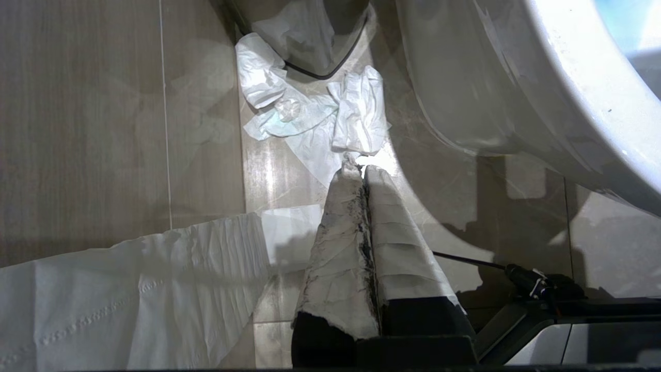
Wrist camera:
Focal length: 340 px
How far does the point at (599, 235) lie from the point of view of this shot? 62.1 cm
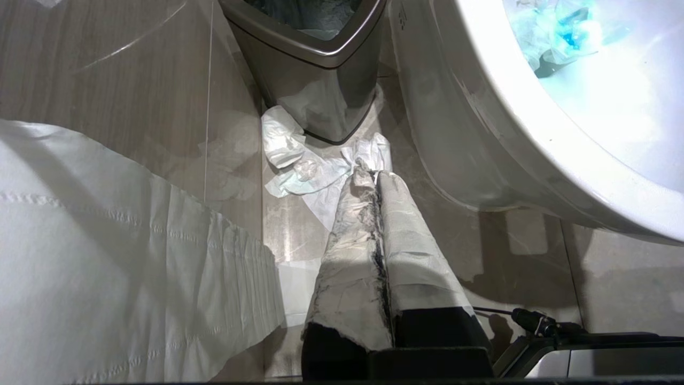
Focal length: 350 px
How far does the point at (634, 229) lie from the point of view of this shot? 23.2 cm
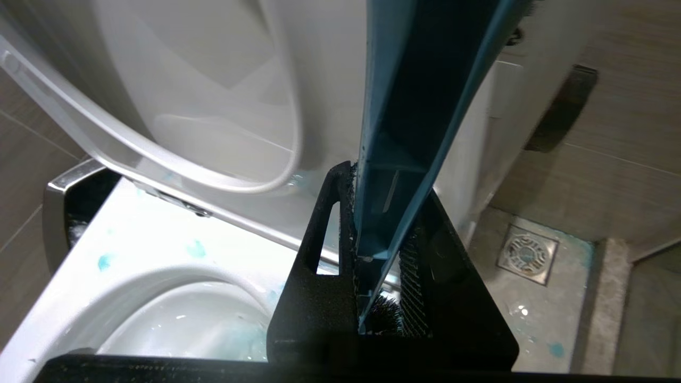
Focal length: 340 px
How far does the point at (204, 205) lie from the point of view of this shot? 36.0 cm
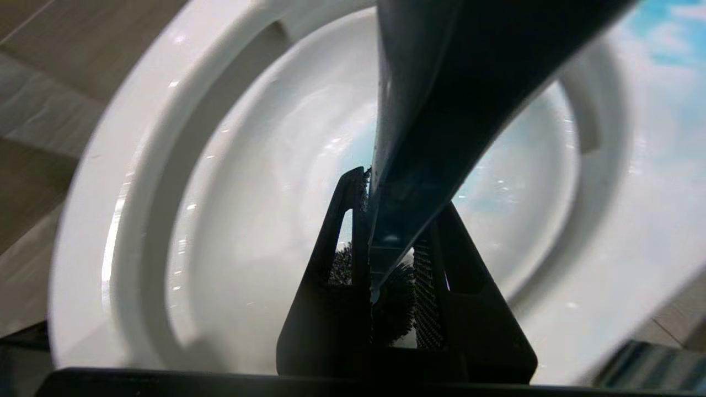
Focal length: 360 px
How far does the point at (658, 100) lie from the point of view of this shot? 22.7 cm
